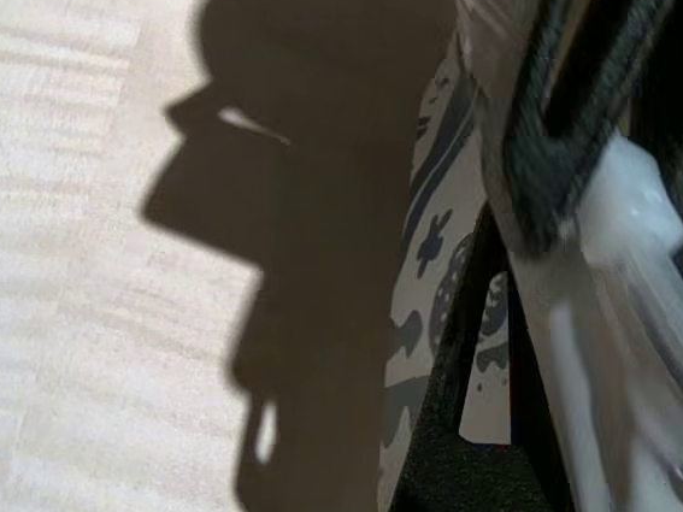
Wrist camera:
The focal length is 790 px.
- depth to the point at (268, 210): 23.8 centimeters.
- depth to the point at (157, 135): 23.9 centimeters.
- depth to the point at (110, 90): 24.1 centimeters.
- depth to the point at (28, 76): 23.6 centimeters.
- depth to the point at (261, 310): 22.4 centimeters.
